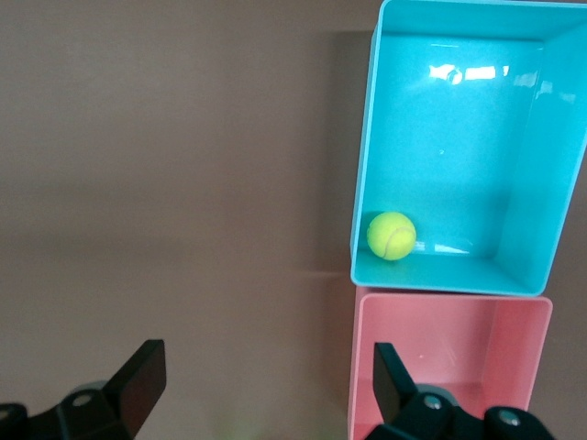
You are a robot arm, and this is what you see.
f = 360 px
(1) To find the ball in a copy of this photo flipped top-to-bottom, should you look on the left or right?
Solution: right
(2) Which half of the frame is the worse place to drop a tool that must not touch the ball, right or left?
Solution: right
